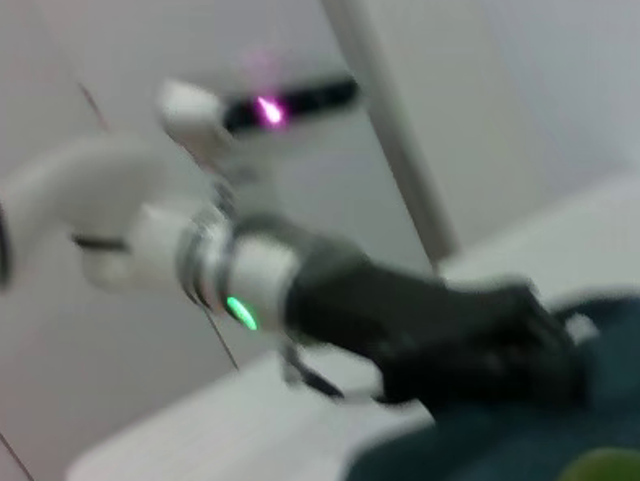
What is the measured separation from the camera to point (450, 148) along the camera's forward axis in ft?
4.158

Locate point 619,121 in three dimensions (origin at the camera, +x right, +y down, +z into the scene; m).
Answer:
(0.265, -0.106, 0.863)

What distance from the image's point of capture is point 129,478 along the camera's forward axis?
2.459 feet

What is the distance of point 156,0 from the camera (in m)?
1.340

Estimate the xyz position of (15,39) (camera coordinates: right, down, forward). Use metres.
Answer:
(-0.397, -0.262, 1.340)

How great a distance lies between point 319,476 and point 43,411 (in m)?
0.911

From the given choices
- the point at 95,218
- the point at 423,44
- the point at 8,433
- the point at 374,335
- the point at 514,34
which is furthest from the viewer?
the point at 8,433

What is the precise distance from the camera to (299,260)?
488 millimetres

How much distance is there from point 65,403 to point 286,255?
41.87 inches

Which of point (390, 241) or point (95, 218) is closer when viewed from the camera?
point (95, 218)

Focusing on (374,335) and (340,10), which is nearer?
(374,335)

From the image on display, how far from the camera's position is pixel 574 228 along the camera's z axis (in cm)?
86.4

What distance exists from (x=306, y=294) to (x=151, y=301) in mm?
1001

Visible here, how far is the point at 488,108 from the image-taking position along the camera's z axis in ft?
3.621

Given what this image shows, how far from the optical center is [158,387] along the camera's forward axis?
58.94 inches

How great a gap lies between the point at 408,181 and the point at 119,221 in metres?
0.934

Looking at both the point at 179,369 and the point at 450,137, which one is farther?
the point at 179,369

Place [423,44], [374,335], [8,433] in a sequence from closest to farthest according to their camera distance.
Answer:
1. [374,335]
2. [423,44]
3. [8,433]

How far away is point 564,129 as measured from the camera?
0.962 meters

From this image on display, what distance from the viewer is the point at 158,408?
4.994 ft

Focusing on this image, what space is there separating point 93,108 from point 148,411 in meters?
0.467

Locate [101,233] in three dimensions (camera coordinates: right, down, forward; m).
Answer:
(-0.121, -0.004, 0.560)

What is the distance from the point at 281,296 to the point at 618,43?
458 millimetres
